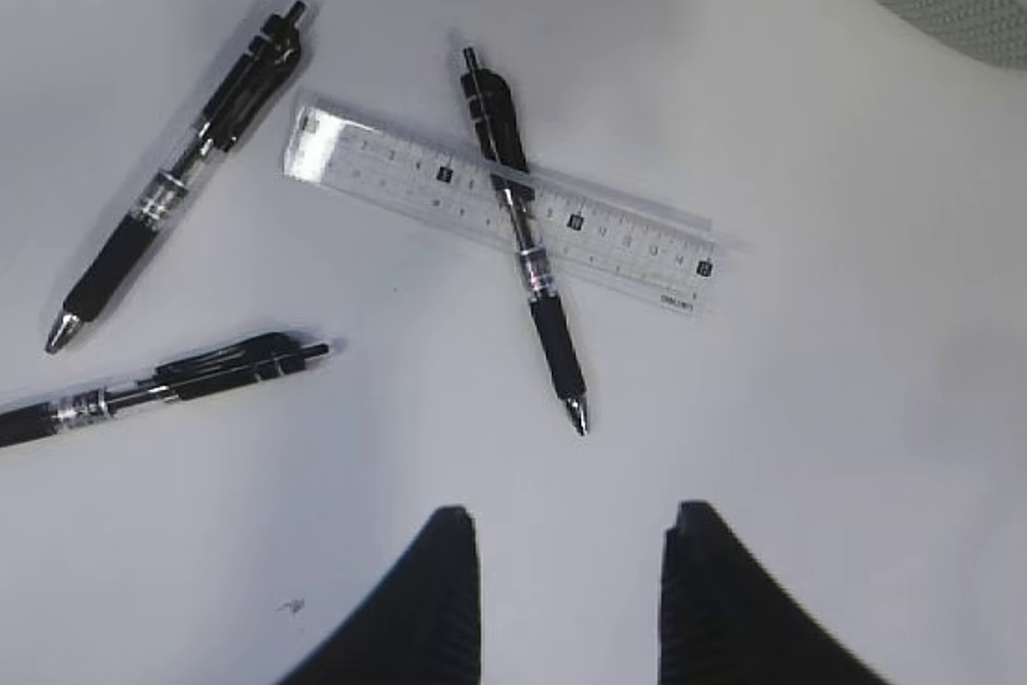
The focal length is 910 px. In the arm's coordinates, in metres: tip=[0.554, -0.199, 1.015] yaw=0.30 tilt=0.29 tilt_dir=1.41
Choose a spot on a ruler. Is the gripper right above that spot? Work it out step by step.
Ruler: pixel (652, 253)
Going straight down, the gripper lands at: (474, 311)
Gap right in the picture ≈ 0.065 m
Gap up in the picture ≈ 0.022 m
Picture right, in the arm's axes = (cos(yaw), sin(yaw)) = (cos(0.30), sin(0.30)) = (0.955, 0.296)
Picture up, in the arm's axes = (-sin(yaw), cos(yaw)) = (-0.296, 0.955)
Move = gap right × picture right + gap up × picture up = 0.065 × (0.955, 0.296) + 0.022 × (-0.296, 0.955) = (0.056, 0.040) m
New position = tip + move = (0.554, -0.199) + (0.056, 0.040) = (0.610, -0.159) m
Length of the move = √(0.056² + 0.040²) = 0.069 m
Lined up (within 0.02 m)? 0.069 ≥ 0.02, so no
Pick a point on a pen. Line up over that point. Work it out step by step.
Pen: pixel (272, 54)
Going straight down, the gripper lands at: (474, 311)
Gap right in the picture ≈ -0.066 m
Gap up in the picture ≈ 0.091 m
Picture right, in the arm's axes = (cos(yaw), sin(yaw)) = (cos(0.30), sin(0.30)) = (0.955, 0.296)
Picture up, in the arm's axes = (-sin(yaw), cos(yaw)) = (-0.296, 0.955)
Move = gap right × picture right + gap up × picture up = -0.066 × (0.955, 0.296) + 0.091 × (-0.296, 0.955) = (-0.090, 0.067) m
New position = tip + move = (0.554, -0.199) + (-0.090, 0.067) = (0.464, -0.132) m
Length of the move = √((-0.090)² + 0.067²) = 0.112 m
Lined up before moving (within 0.02 m)? 0.112 ≥ 0.02, so no
